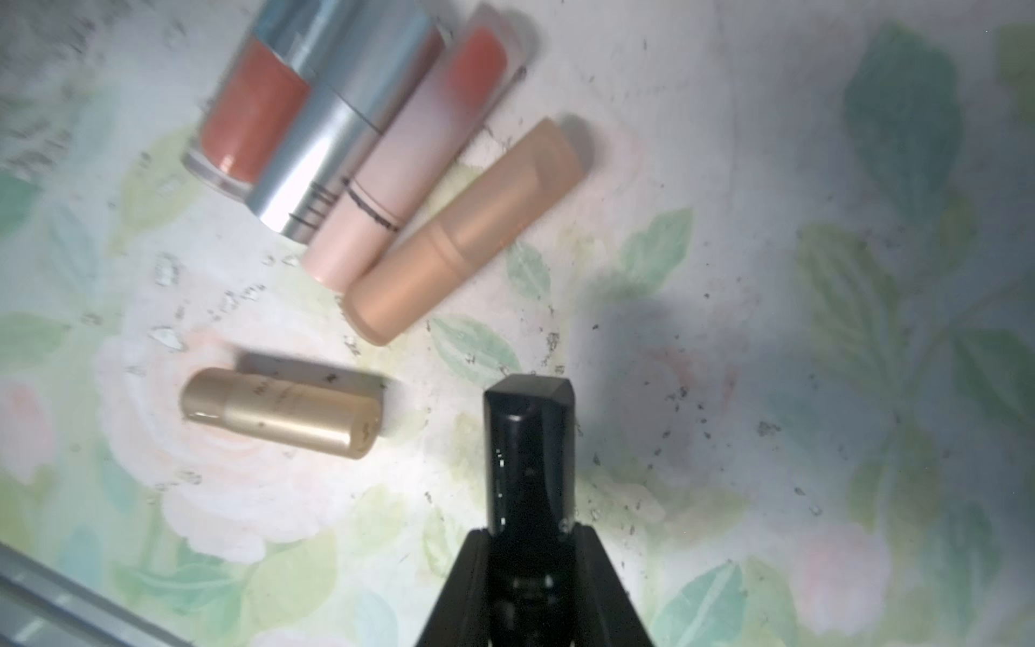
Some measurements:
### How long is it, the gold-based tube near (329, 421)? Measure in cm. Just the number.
6.9

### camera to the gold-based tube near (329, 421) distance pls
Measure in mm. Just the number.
123

